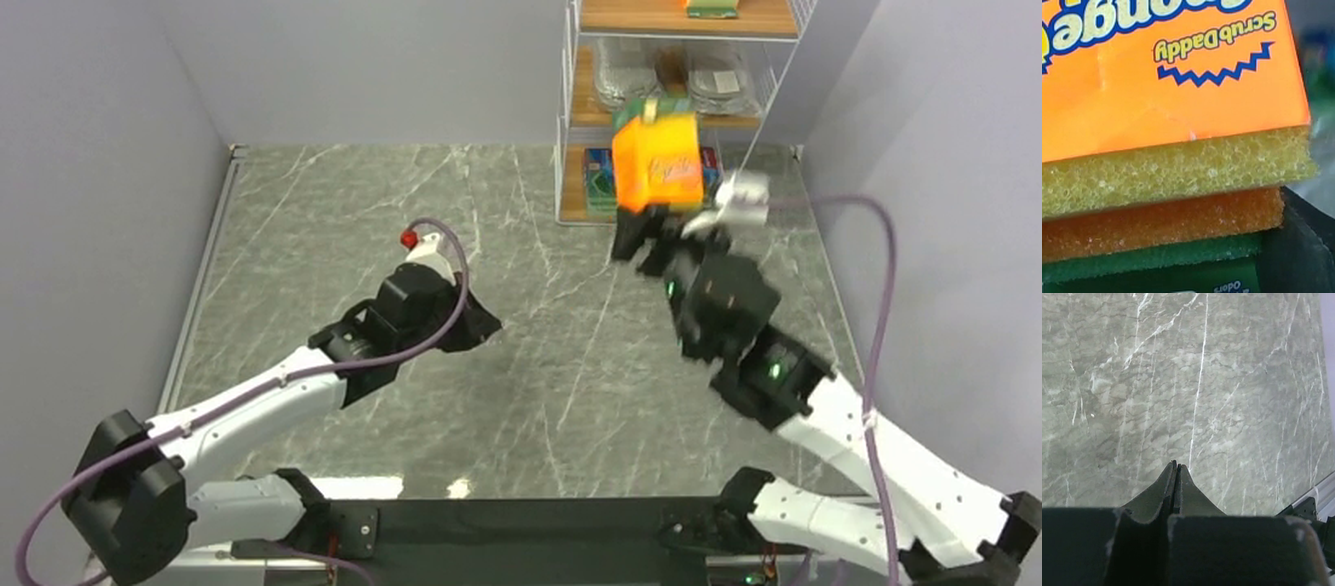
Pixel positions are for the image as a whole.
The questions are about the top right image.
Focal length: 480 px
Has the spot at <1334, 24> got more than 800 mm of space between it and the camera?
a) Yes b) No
b)
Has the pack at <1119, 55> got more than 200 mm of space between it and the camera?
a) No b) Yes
a)
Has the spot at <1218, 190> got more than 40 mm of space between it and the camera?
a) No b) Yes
b)
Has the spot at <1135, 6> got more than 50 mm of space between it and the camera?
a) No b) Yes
b)
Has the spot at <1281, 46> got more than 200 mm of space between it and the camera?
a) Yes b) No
b)
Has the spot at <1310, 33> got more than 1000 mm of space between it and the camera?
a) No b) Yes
a)
